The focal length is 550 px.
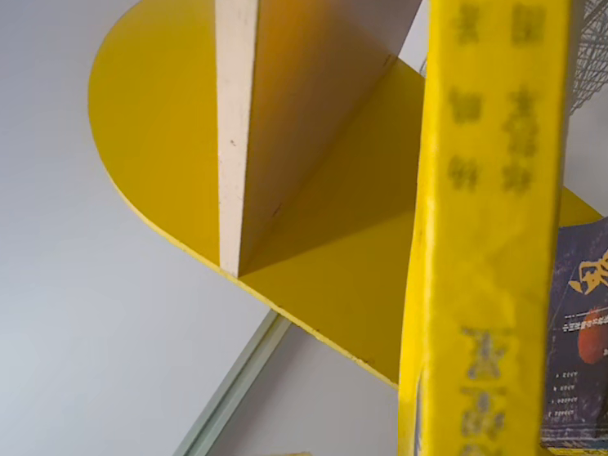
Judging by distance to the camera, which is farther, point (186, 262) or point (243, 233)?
point (186, 262)

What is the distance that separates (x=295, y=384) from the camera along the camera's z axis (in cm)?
67.2

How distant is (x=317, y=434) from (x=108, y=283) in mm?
286

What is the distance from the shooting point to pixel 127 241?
0.715m

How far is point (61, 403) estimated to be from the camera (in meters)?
0.672

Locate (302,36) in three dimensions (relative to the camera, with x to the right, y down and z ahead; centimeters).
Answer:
(0.2, -5.9, 19.2)

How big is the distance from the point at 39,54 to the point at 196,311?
0.339m

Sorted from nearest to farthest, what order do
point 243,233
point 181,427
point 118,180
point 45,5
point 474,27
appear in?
1. point 474,27
2. point 243,233
3. point 118,180
4. point 181,427
5. point 45,5

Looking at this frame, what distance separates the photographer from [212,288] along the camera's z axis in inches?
27.63

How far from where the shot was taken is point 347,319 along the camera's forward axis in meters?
0.343

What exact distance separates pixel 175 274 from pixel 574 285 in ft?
1.593

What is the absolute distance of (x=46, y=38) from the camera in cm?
77.6

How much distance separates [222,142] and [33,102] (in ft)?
2.004

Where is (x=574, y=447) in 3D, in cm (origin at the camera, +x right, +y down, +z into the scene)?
(15.9, 12.3, 29.3)

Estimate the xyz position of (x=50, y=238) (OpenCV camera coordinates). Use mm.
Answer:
(-267, 14, 716)

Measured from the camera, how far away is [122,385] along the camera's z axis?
676mm

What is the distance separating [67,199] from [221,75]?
0.594m

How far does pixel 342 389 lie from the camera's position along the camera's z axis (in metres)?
0.671

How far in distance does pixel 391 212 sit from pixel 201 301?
1.245 feet

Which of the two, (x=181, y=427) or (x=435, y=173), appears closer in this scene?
(x=435, y=173)

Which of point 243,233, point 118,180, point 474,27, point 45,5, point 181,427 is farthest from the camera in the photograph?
point 45,5

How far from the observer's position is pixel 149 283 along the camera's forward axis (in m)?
0.704
